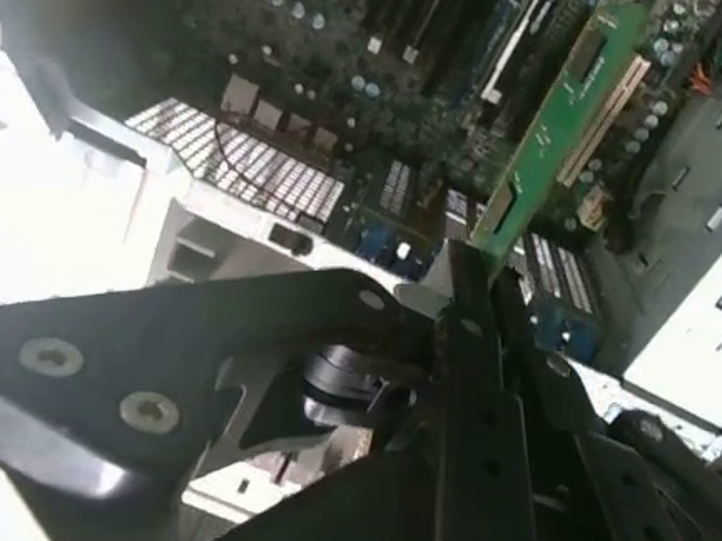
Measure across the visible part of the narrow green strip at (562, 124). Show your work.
True size ≈ 6.5 cm
Edge pixels: (488, 255), (631, 4)
Size in the image = √((631 − 488)² + (255 − 4)²) = 289 px
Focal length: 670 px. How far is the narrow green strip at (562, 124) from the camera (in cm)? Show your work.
Depth = focal length × true size / size in the image = 670 × 6.5 / 289 = 15.1 cm
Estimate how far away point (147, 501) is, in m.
0.07
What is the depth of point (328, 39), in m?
0.40
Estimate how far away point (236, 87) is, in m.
0.39
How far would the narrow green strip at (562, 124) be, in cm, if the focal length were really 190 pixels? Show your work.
Depth = focal length × true size / size in the image = 190 × 6.5 / 289 = 4.3 cm
